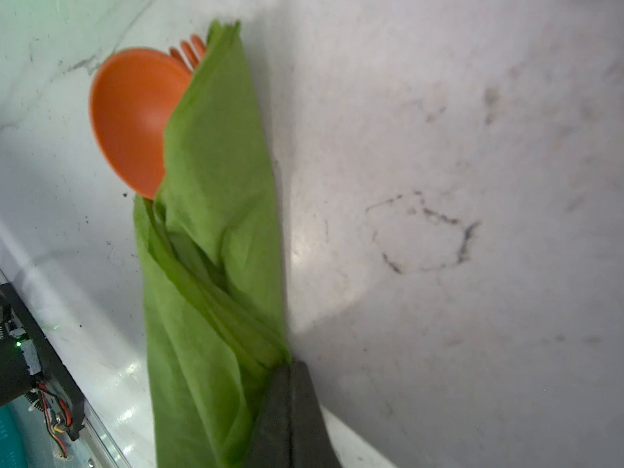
Let me know the depth of the orange spoon bowl located at <132, 117>.
[A] 8.2 centimetres [B] 56.4 centimetres [C] 15.6 centimetres [D] 29.7 centimetres

[A] 8.2 centimetres

Looking at this photo, what's the depth of the point at <419, 444>?
[A] 4.7 centimetres [B] 8.3 centimetres [C] 14.7 centimetres

[B] 8.3 centimetres

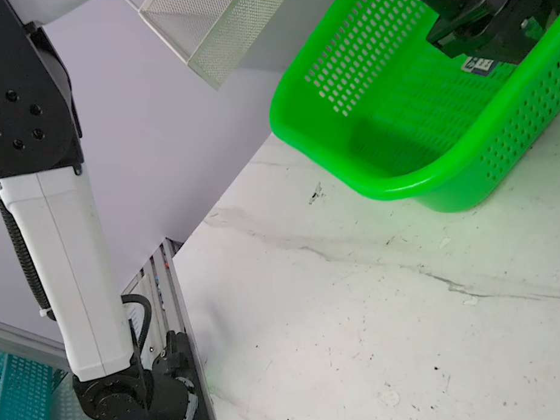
Let me know the depth of the point at <374, 332>.
[A] 35.8 centimetres [B] 16.9 centimetres

[A] 35.8 centimetres

Looking at this photo, what's the depth of the point at <503, 365>?
[A] 43.9 centimetres [B] 28.0 centimetres [C] 17.9 centimetres [D] 68.8 centimetres

[B] 28.0 centimetres

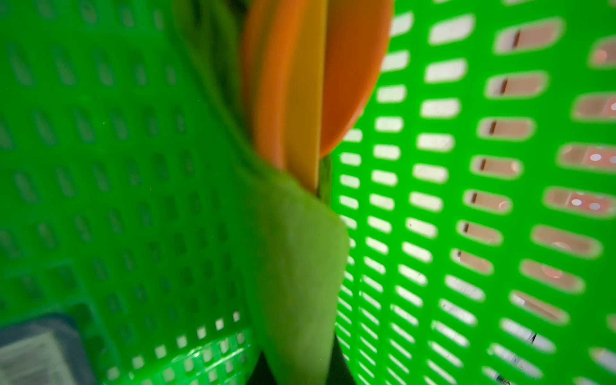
Let me know the depth of the point at <533, 197>.
[A] 6.0 centimetres [B] 12.1 centimetres

[A] 6.0 centimetres

Looking at this photo, what's the depth of the point at <324, 367>?
[A] 11.5 centimetres [B] 3.2 centimetres [C] 21.8 centimetres [D] 6.0 centimetres

[D] 6.0 centimetres

